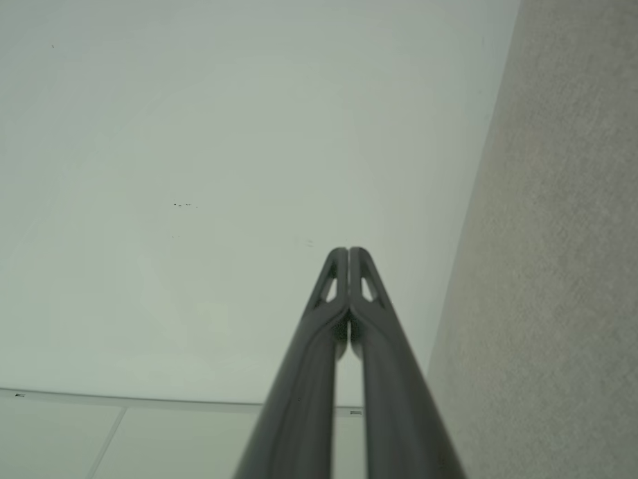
Input: Can you estimate how far the surface at [177, 218] is from the surface at [483, 337]?
[A] 31.9cm
[B] 61.5cm
Output: B
Input: Tell me the distance between the camera and the surface at [356, 42].
[A] 49.5cm
[B] 261.1cm
[C] 150.0cm
[D] 86.2cm
Output: A
Input: What's the z-distance of the surface at [183, 107] from the camera?
[A] 180.6cm
[B] 103.0cm
[C] 58.7cm
[D] 316.8cm
Output: C
Input: Let me check the distance from the surface at [215, 176] to the surface at [114, 123].
[A] 18.7cm
[B] 9.0cm
Output: A
